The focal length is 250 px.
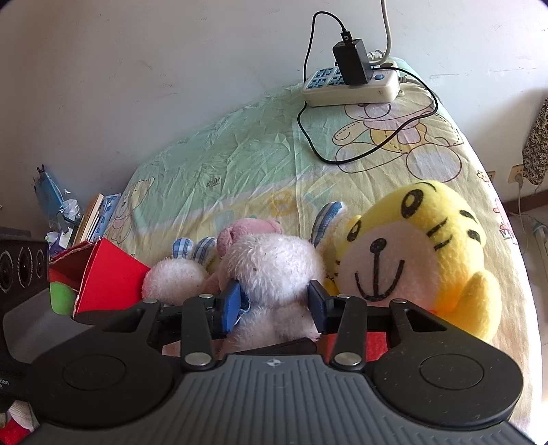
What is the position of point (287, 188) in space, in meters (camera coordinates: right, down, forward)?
(0.015, -0.044, 0.328)

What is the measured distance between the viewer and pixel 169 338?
0.08 metres

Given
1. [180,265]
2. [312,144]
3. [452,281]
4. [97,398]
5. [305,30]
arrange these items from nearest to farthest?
[97,398], [452,281], [180,265], [312,144], [305,30]

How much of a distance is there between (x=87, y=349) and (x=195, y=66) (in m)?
0.58

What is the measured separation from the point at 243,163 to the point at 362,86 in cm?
22.8

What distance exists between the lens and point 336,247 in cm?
18.1

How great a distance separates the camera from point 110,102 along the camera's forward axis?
526 millimetres

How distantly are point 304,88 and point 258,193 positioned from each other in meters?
0.21

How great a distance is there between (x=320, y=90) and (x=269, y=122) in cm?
11.6

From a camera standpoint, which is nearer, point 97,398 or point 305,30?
point 97,398

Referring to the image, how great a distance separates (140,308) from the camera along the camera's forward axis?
7.9 cm

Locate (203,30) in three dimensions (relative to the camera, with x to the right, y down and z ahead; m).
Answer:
(-0.145, -0.392, 0.399)

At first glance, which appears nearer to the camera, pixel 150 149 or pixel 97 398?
pixel 97 398

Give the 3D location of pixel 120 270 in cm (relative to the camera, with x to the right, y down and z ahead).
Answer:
(-17.4, 5.4, 24.7)

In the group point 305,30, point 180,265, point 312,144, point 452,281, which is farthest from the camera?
point 305,30

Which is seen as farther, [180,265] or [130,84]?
[130,84]

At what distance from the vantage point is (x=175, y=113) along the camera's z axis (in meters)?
0.57

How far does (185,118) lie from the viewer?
58.2 cm

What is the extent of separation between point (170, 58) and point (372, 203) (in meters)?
0.52

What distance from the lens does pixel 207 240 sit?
0.32 meters

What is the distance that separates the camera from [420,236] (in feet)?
0.39

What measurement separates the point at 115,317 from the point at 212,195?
0.34 metres

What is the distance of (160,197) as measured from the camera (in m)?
0.50
